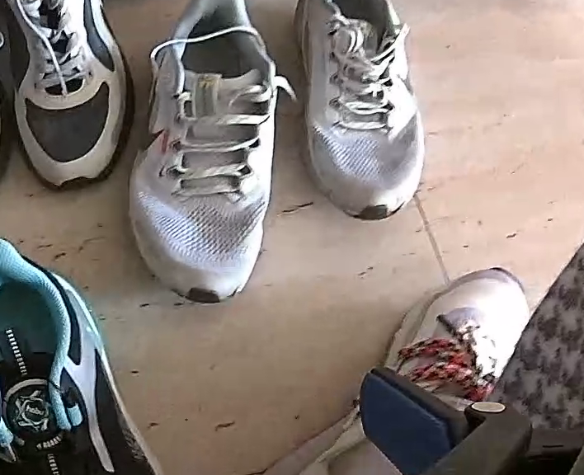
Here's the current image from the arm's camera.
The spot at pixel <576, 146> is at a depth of 21.8 inches.
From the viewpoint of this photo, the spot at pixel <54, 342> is 12.3 inches away.
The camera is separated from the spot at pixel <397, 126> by 18.5 inches.
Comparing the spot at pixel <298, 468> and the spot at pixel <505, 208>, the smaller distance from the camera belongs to the spot at pixel <298, 468>.
